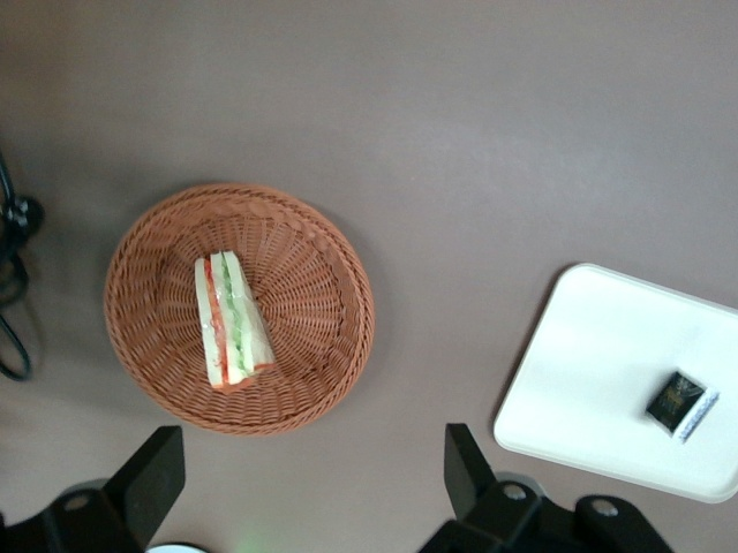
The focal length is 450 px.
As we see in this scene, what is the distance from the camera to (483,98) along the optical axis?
48.5cm

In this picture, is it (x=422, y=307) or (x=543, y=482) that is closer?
(x=422, y=307)

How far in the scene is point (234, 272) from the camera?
47.8 cm

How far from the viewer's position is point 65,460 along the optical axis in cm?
58.4

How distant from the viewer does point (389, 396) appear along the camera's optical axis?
57.9cm

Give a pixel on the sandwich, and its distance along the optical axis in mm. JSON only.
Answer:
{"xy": [232, 323], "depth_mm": 452}

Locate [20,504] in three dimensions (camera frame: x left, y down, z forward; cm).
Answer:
(47.2, 29.7, 59.9)

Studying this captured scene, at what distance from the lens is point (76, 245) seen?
1.674ft

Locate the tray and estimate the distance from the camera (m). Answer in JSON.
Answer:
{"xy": [600, 381], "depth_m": 0.585}

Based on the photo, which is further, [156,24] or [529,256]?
[529,256]

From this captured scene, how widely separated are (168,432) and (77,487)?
0.03 meters

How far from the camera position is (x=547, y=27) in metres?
0.47

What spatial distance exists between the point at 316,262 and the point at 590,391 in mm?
397

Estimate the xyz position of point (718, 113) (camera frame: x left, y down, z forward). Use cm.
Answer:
(-38.9, -19.0, 49.9)

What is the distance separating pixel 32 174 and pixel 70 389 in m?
0.26

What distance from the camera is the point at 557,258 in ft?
1.76

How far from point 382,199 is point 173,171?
23.4cm

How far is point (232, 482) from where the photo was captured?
0.60m

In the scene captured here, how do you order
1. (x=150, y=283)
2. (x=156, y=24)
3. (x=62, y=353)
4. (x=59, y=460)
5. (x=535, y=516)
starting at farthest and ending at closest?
(x=59, y=460), (x=62, y=353), (x=150, y=283), (x=156, y=24), (x=535, y=516)

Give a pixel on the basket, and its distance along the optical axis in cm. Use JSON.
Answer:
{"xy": [324, 381], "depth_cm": 53.3}
